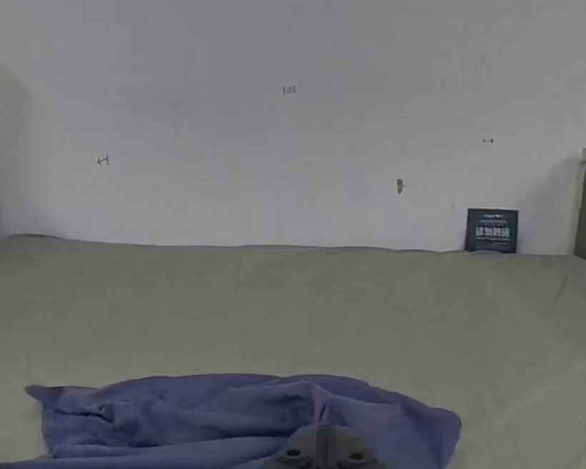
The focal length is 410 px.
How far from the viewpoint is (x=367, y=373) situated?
552mm

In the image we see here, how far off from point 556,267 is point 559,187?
344mm

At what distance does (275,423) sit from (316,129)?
943 millimetres

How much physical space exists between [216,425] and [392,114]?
39.54 inches

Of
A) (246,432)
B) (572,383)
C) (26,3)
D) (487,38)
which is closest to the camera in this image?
(246,432)

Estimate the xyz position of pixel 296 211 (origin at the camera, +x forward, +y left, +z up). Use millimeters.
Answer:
(1246, -12, 71)

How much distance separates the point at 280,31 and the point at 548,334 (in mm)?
1056

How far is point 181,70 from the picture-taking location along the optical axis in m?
1.186

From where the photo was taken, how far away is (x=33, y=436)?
0.400 m

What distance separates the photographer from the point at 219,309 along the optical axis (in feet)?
2.555

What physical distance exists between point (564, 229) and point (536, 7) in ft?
2.400

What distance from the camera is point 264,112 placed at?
3.895ft

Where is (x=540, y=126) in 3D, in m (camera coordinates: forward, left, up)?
(1.080, -0.762, 0.349)

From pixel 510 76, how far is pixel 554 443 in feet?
3.499

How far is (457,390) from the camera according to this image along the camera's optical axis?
49.7 cm

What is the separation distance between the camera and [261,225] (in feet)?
4.164

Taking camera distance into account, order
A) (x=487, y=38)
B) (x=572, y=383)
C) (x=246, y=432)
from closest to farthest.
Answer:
(x=246, y=432), (x=572, y=383), (x=487, y=38)

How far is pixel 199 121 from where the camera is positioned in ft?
3.995

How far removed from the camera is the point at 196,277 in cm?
94.9

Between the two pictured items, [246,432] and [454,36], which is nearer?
[246,432]

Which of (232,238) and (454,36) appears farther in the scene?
(232,238)

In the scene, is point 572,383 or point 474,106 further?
point 474,106

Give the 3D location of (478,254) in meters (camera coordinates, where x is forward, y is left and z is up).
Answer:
(1.090, -0.535, -0.054)
